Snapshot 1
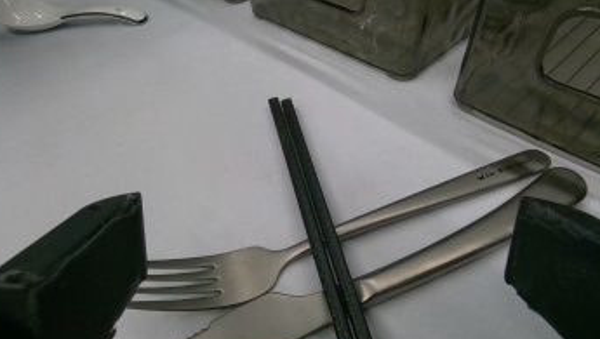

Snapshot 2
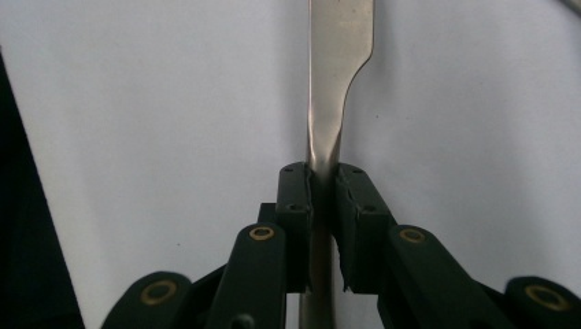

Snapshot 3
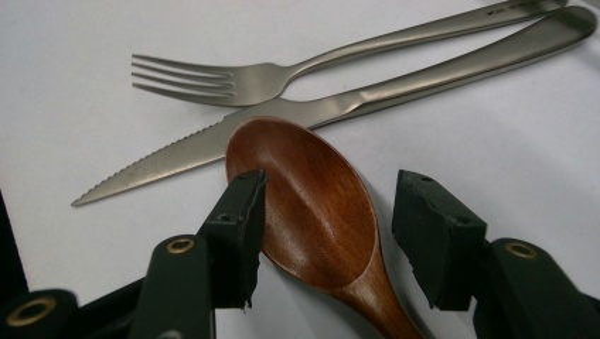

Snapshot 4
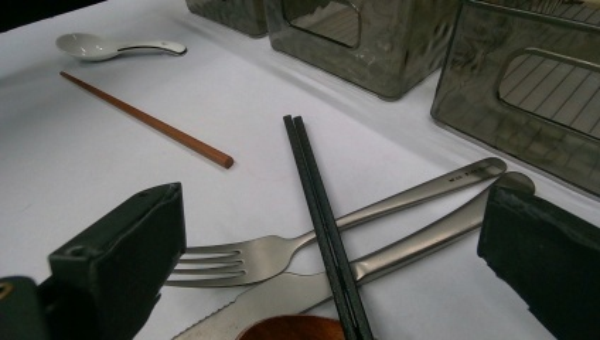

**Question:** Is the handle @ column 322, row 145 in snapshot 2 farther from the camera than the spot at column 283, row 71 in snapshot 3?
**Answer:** No

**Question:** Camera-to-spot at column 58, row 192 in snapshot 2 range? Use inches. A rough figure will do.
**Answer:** 5 in

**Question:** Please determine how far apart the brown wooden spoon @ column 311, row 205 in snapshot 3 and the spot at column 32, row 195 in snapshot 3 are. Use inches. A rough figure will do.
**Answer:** 5 in

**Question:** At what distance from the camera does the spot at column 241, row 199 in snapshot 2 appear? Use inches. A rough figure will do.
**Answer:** 5 in

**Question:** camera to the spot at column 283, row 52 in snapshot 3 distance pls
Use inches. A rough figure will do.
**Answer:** 6 in

